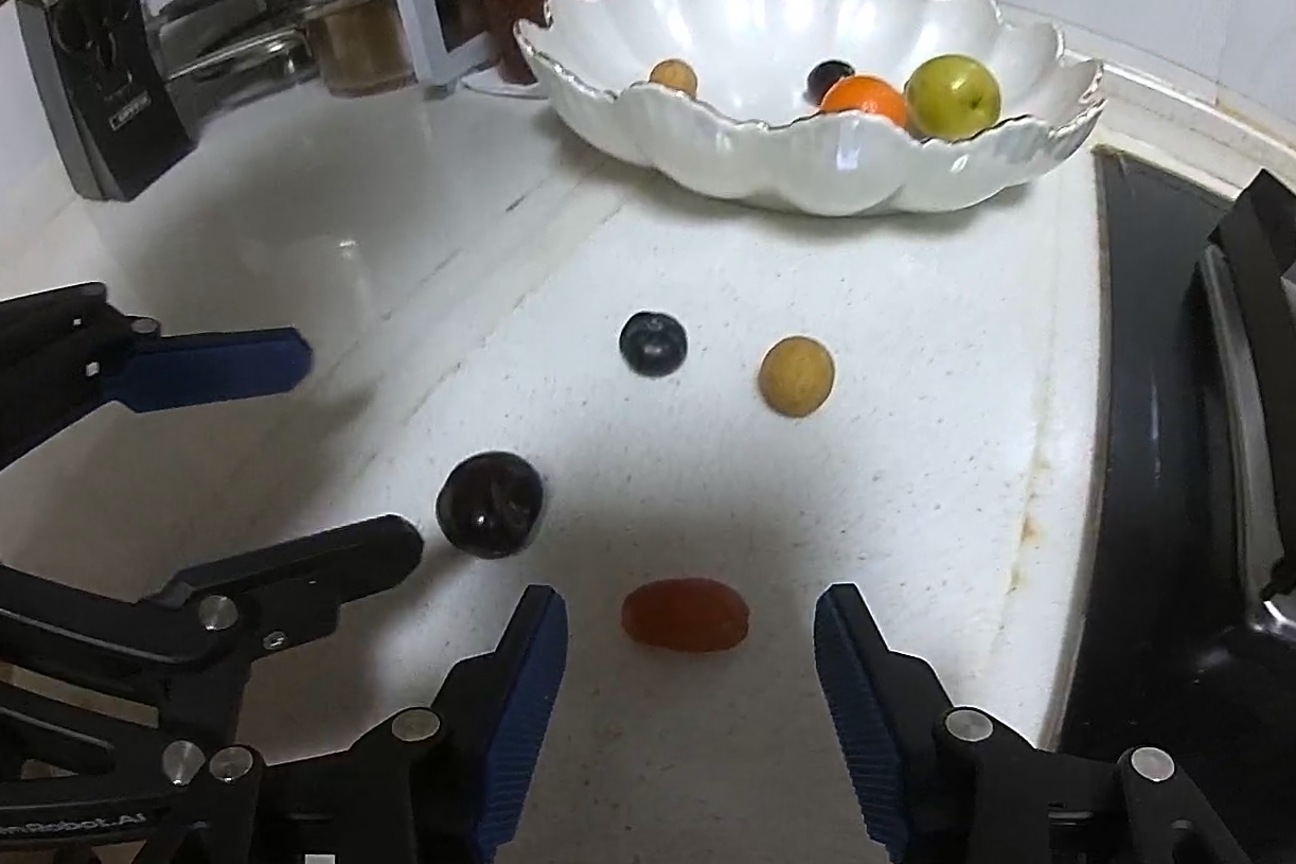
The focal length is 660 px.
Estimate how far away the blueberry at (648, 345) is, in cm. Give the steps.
Actual size: about 2.2 cm
Edge pixels: (619, 345), (687, 345)
Apparent size = 687 - 619 = 68 px
Depth = focal length * actual size / apparent size = 660 * 2.2 / 68 = 21.4 cm
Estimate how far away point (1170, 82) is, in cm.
30.1
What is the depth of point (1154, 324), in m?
0.215
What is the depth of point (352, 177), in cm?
32.2
